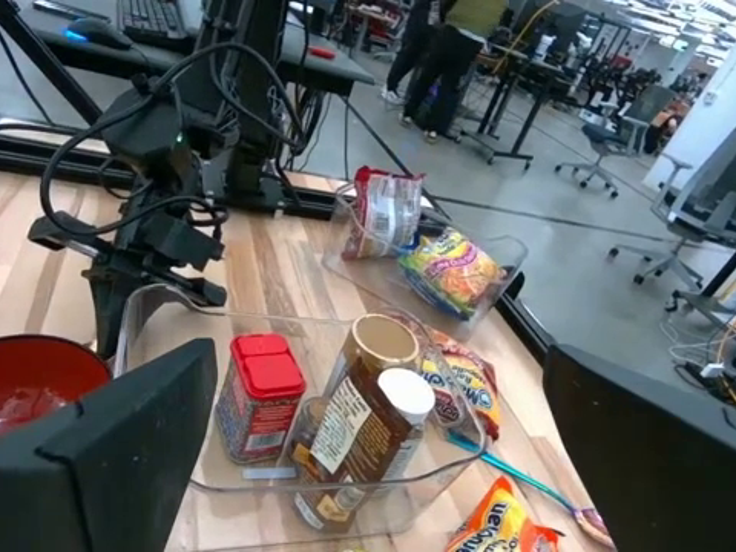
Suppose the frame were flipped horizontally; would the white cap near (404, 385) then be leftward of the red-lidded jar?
Yes.

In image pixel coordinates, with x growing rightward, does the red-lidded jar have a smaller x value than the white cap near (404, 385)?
Yes.

